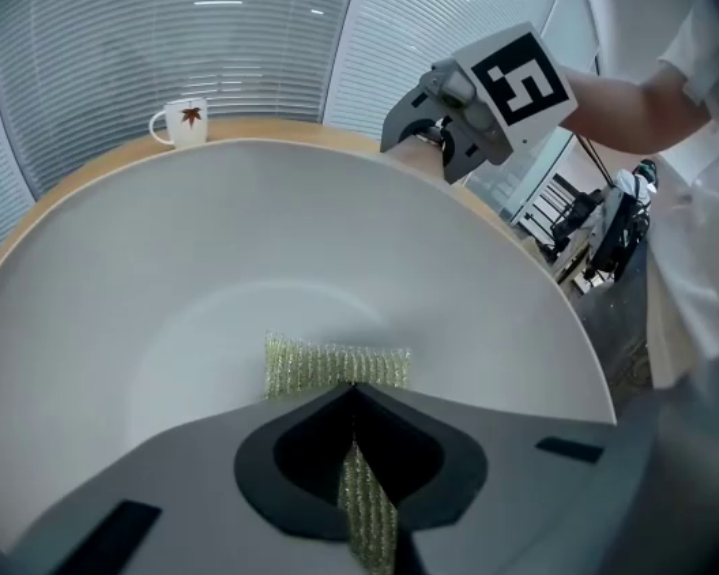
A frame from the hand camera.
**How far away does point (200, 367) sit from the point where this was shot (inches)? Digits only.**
4.3

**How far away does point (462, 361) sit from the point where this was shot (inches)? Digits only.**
5.2

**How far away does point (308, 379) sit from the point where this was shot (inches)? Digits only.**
4.6

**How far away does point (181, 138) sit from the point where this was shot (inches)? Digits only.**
9.3

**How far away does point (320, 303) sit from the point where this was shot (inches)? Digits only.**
5.8

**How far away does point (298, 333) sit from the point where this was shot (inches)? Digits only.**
5.4

